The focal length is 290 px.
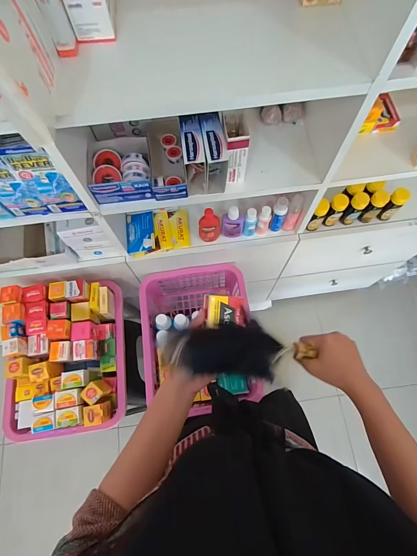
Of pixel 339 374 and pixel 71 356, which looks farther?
pixel 71 356

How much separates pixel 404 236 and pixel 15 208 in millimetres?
1045

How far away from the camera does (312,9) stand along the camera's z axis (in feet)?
1.631

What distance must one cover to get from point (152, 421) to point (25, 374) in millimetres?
503

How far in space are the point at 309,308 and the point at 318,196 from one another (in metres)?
0.821

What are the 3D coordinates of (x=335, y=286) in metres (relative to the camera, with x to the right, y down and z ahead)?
(0.542, 0.035, 1.236)

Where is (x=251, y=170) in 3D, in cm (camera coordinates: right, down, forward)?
(9.4, -23.2, 63.7)

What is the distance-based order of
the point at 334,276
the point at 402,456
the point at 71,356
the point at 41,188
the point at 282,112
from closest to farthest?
the point at 402,456 → the point at 41,188 → the point at 282,112 → the point at 71,356 → the point at 334,276

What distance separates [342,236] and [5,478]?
5.362 ft

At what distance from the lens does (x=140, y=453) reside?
1.233 ft

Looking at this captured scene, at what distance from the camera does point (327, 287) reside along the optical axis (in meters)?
1.264

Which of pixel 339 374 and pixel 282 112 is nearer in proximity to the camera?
pixel 339 374

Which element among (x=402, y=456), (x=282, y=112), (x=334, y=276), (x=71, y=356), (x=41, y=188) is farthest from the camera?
(x=334, y=276)

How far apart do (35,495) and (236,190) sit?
1541 millimetres

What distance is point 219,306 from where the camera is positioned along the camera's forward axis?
0.426 metres

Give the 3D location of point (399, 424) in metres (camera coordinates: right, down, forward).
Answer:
(0.260, 0.199, 0.385)

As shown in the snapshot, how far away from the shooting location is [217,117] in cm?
57.4

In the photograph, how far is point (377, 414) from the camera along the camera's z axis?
1.288 feet

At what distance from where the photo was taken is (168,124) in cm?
66.0

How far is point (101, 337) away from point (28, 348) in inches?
6.78

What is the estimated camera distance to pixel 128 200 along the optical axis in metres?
0.614

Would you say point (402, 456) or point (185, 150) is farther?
point (185, 150)

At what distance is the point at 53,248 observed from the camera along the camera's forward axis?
81.1cm
